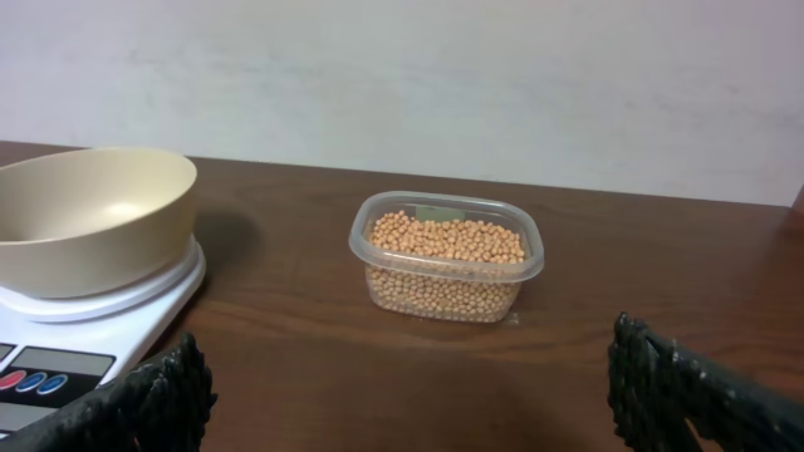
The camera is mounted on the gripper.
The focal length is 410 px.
Centering the tool tip on the scale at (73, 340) calls for a sideways translation of twenty-three centimetres to the left.
I need to move sideways to line up with the bowl at (98, 206), and the move is twenty-nine centimetres to the left.
